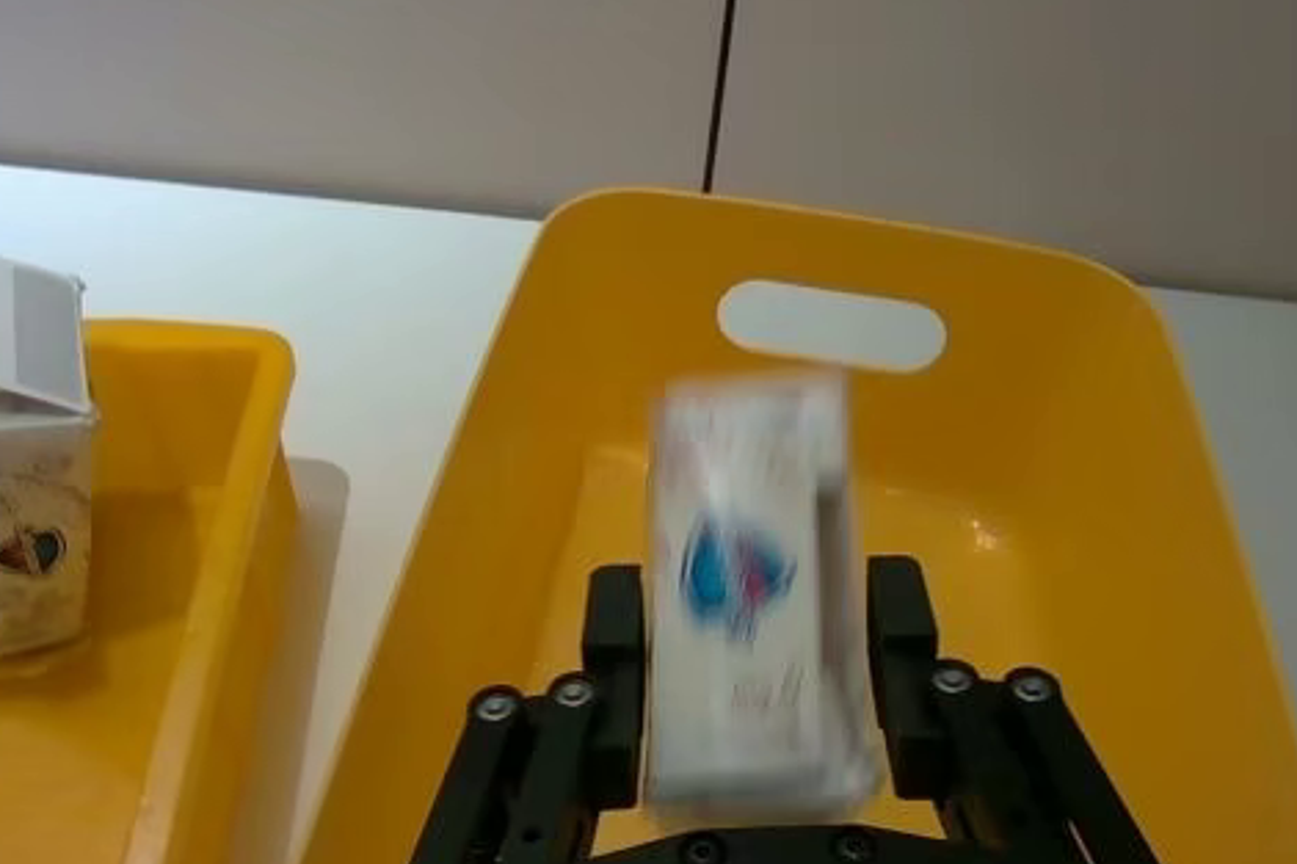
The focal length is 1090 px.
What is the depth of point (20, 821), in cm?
30.8
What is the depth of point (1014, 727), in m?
0.147
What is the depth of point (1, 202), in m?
0.487
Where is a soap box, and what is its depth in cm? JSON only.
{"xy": [20, 385], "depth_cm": 28.0}
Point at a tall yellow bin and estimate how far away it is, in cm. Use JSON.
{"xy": [1036, 467], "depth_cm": 41.2}
